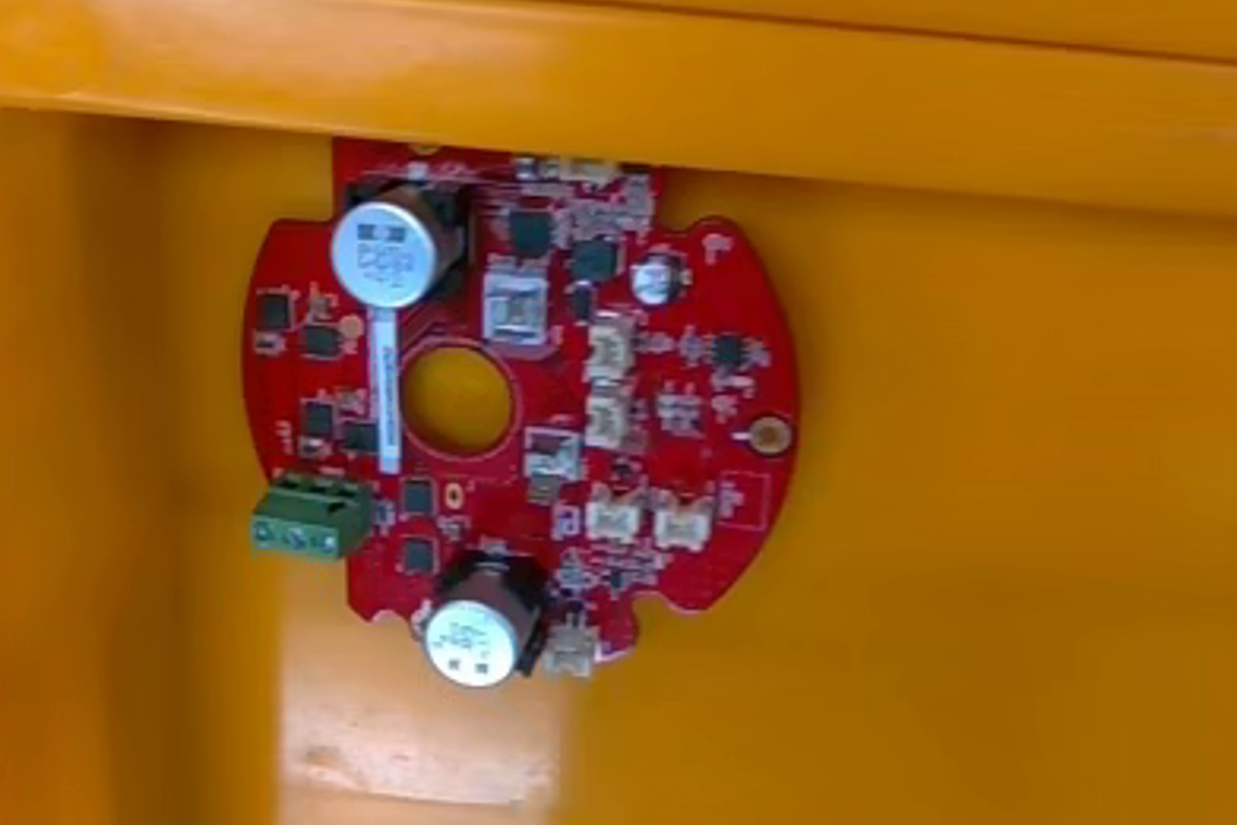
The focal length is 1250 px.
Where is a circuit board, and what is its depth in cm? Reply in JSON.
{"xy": [650, 409], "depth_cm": 19.4}
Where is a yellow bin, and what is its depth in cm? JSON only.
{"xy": [1067, 586], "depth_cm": 21.5}
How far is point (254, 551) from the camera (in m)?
0.22
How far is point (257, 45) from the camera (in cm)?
12.6
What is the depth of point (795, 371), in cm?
18.8
